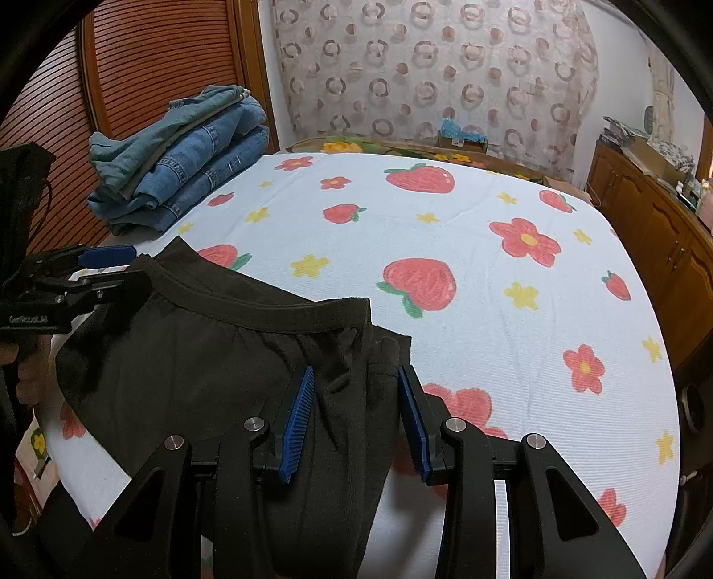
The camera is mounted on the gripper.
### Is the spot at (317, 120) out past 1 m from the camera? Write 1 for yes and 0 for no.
1

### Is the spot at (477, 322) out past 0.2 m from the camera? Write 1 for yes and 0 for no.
0

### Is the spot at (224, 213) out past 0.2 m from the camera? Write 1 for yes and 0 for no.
1

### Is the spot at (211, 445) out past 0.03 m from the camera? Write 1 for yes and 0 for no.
1

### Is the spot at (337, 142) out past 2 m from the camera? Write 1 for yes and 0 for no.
0

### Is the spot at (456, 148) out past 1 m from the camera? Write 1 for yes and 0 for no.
1

